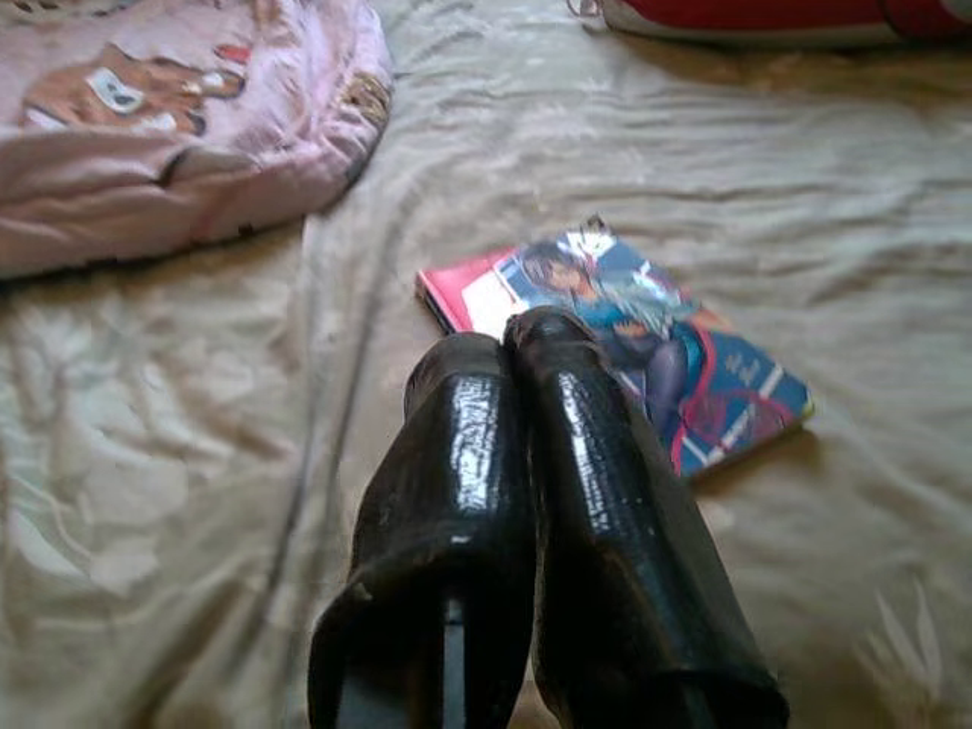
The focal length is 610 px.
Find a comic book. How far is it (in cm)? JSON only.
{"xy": [717, 398], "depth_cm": 33.3}
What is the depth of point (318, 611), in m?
0.265
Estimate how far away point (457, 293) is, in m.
0.403
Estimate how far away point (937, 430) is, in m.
0.328
